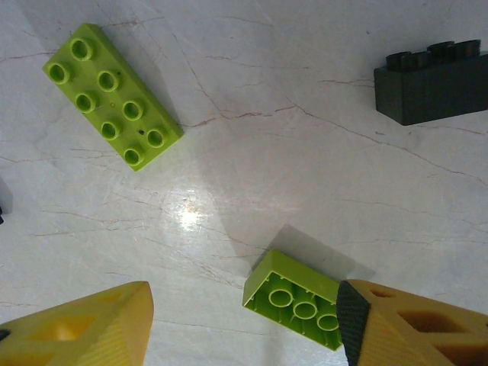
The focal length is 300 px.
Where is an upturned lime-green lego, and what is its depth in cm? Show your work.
Location: (293, 299)
Edge pixels: (286, 327), (315, 270)
Span in pixels = √((315 - 286)² + (327 - 270)²) = 64 px
Physical span ≈ 3.6 cm
Distance = focal length × physical span / span in pixels = 300 × 3.6 / 64 = 16.9 cm
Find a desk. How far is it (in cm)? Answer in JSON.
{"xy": [252, 152], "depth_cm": 15.4}
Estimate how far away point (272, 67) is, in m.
0.136
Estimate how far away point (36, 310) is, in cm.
21.7
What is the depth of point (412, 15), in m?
0.123
